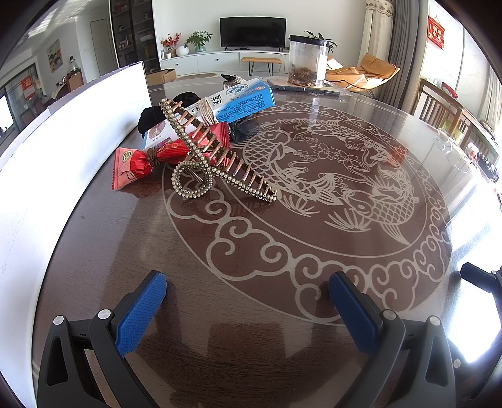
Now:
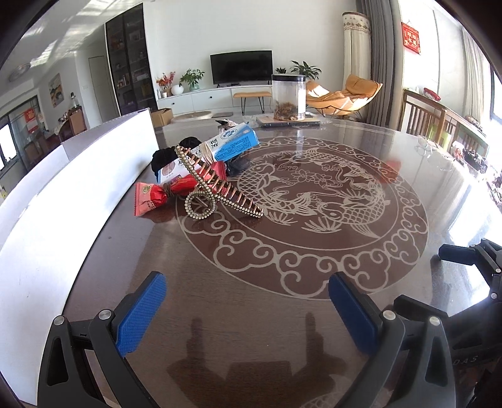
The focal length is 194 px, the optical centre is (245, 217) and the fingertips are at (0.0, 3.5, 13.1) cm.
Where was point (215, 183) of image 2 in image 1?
[215, 151]
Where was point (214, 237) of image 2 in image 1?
[208, 225]
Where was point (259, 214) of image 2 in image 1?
[272, 198]
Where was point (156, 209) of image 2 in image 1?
[137, 182]
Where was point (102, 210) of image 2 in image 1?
[78, 182]
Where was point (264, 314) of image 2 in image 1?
[271, 343]
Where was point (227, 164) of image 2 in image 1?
[231, 127]
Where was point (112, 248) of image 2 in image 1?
[86, 232]
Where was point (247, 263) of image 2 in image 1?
[252, 269]
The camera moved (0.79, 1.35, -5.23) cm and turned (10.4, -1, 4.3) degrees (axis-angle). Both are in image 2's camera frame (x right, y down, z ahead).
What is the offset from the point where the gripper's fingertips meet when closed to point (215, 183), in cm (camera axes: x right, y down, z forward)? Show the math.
Match in image 1: (215, 151)
Lens distortion: small
Corrected for the turn = (215, 151) rotated by (-10.4, 1, -4.3) degrees = (216, 191)
Shift in y = 191 − 183 = 8 px, too small to triangulate
Depth ≈ 18.3 cm
Right of the camera = (x − centre x) × depth ÷ focal length = (215 − 245) × 18.3 ÷ 194 = -2.8 cm
Down from the camera = (y − centre y) × depth ÷ focal length = (183 − 217) × 18.3 ÷ 194 = -3.2 cm
From the fingertips = (right, down, depth) − fingertips = (-2.8, -3.2, 18.3) − (0.0, 3.5, 13.1) = (-2.8, -6.7, 5.2) cm
Is that point where the fingertips would close? no
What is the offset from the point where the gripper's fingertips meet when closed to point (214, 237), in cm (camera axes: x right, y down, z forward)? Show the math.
Match in image 1: (208, 225)
Lens distortion: small
Corrected for the turn = (208, 225) rotated by (-10.4, 1, -4.3) degrees = (213, 264)
Shift in y = 264 − 237 = 27 px
Pixels from centre = 264 − 217 = 47 px
Depth = (focal length × move down − pixels from centre × move ahead) ÷ shift = (194 × 1.35 − 47 × (-5.23)) ÷ 27 = (261.9 − (-245.81)) ÷ 27 = 507.71 ÷ 27 = 18.8 cm
Right of the camera = (x − centre x) × depth ÷ focal length = (214 − 245) × 18.8 ÷ 194 = -3.0 cm
Down from the camera = (y − centre y) × depth ÷ focal length = (237 − 217) × 18.8 ÷ 194 = 1.9 cm
From the fingertips = (right, down, depth) − fingertips = (-3.0, 1.9, 18.8) − (0.0, 3.5, 13.1) = (-3.0, -1.6, 5.7) cm
Is that point where the fingertips would close? no
